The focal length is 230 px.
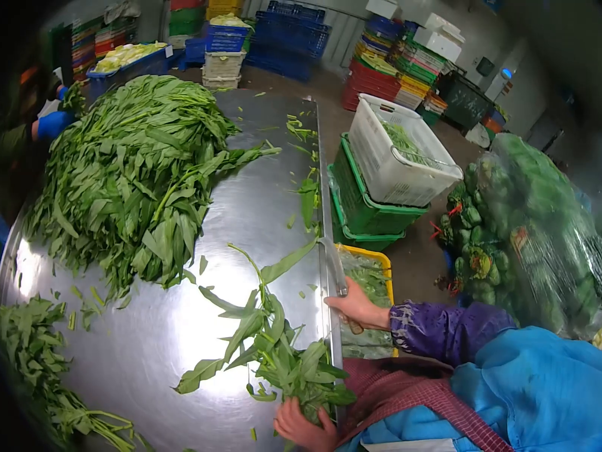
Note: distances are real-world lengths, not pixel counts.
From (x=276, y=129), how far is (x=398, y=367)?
0.823m

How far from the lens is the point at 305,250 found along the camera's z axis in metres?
0.538

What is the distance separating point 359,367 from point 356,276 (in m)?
0.597

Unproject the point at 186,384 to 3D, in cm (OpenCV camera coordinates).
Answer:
(-21.7, 27.8, 31.0)

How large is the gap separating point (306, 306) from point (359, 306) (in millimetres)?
125

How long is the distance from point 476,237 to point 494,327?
128.1 centimetres

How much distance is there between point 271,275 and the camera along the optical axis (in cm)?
48.3

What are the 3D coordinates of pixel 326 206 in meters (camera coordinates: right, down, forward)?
(0.063, -0.048, 0.587)

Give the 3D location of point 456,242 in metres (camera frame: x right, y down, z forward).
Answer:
(1.144, 0.122, 1.446)

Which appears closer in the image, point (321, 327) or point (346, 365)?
point (321, 327)

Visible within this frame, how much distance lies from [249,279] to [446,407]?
41.4 centimetres

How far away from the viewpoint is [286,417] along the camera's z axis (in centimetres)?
29.8

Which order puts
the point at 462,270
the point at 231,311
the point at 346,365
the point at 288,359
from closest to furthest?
the point at 288,359 < the point at 231,311 < the point at 346,365 < the point at 462,270

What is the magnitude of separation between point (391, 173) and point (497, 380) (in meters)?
0.907

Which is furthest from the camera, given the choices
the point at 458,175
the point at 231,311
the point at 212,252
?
the point at 458,175

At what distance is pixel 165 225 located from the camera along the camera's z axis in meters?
0.425

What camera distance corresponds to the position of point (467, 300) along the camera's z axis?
4.012 feet

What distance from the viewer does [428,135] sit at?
104.9 centimetres

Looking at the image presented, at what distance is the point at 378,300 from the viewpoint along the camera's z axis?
103.1 centimetres

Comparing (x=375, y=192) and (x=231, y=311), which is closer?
(x=231, y=311)

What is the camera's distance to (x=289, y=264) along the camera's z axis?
508mm

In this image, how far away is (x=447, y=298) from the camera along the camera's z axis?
1.382m

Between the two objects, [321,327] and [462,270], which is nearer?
[321,327]
